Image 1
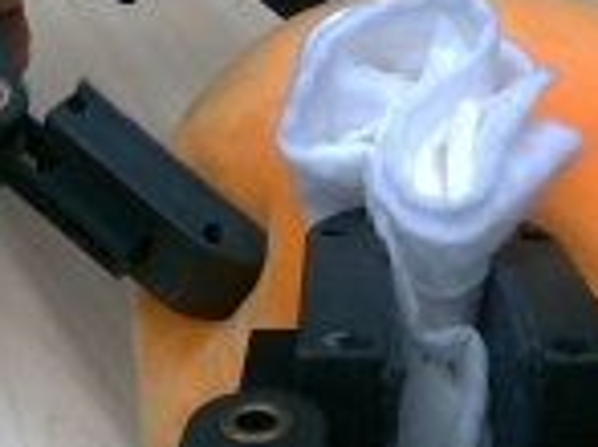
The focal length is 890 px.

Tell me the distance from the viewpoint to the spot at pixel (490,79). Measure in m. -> 0.105 metres
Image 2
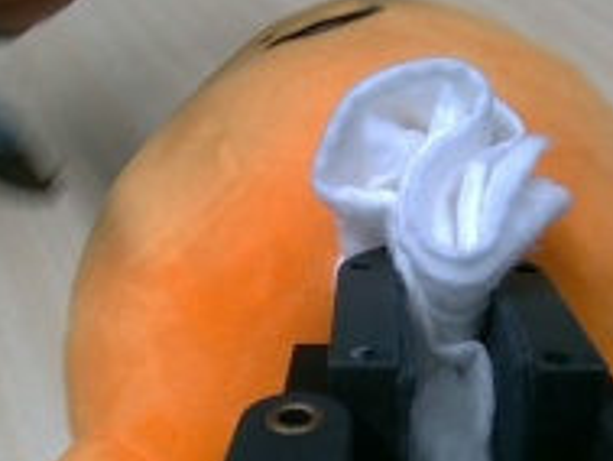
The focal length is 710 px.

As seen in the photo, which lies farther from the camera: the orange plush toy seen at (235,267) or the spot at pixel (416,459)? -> the orange plush toy seen at (235,267)
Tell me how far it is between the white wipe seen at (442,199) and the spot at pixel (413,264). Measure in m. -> 0.010 metres
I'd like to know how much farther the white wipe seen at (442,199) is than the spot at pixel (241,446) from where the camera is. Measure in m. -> 0.031 metres
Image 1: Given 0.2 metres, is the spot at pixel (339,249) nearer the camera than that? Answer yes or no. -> yes
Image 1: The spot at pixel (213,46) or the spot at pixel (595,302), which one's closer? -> the spot at pixel (595,302)
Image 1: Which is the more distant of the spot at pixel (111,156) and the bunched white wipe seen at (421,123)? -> the spot at pixel (111,156)
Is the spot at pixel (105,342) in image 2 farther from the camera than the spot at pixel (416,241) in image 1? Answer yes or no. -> yes
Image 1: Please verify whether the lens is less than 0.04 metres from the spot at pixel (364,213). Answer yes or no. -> no
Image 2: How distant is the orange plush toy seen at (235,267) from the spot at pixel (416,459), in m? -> 0.041 metres
